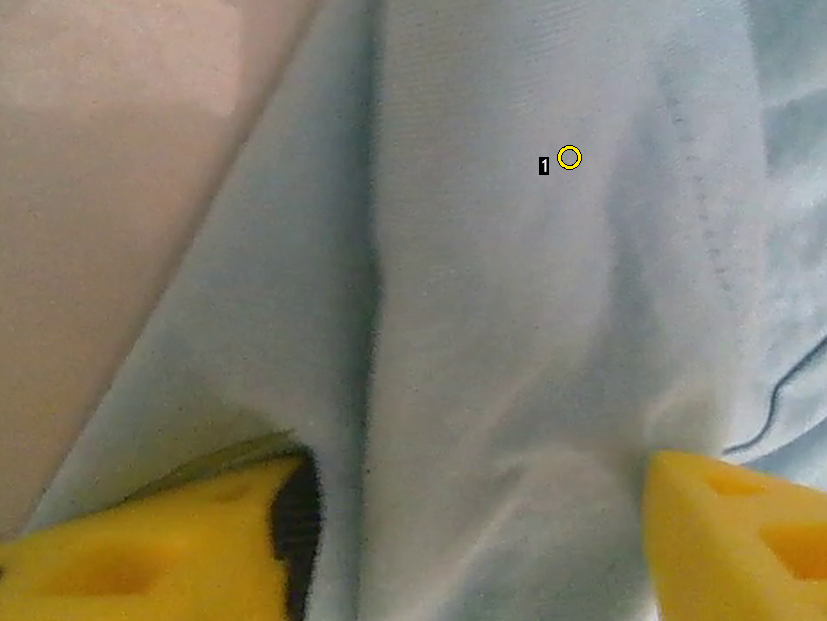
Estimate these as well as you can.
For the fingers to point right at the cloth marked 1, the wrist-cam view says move up.
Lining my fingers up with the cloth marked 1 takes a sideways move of 1.1 centimetres to the right.
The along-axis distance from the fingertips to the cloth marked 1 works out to 1.0 centimetres.
